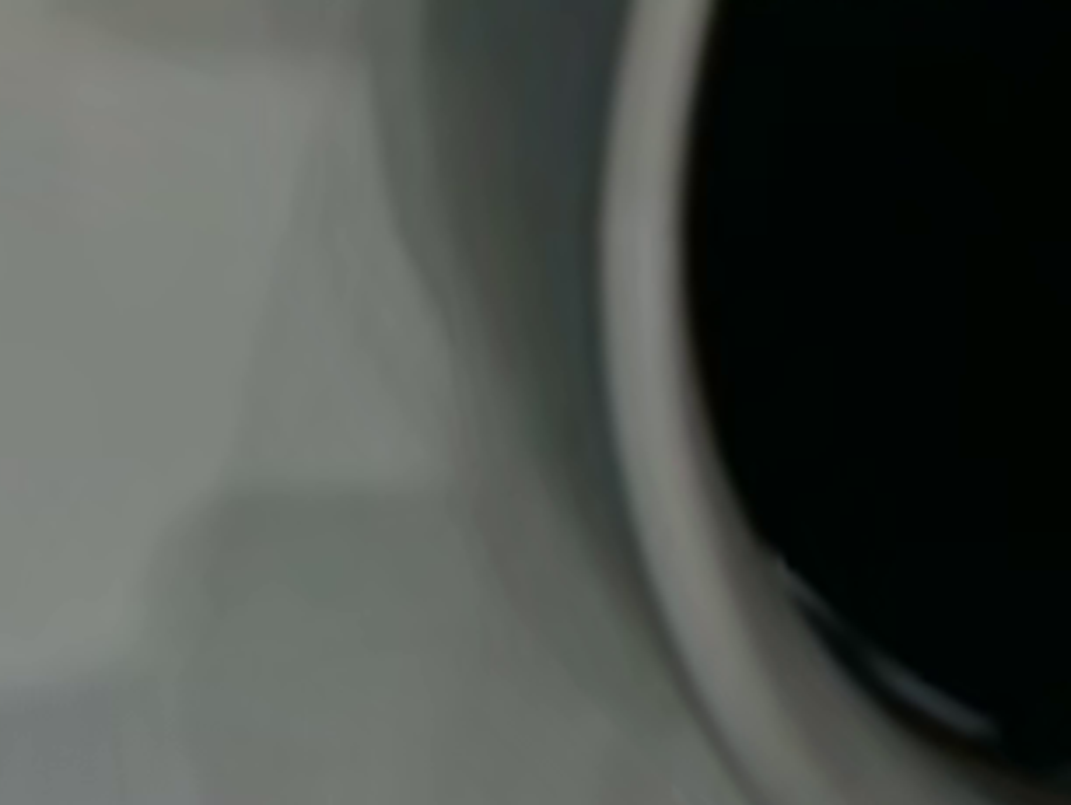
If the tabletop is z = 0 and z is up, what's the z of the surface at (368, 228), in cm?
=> Approximately 0.0 centimeters
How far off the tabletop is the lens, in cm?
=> Approximately 19.0 centimeters
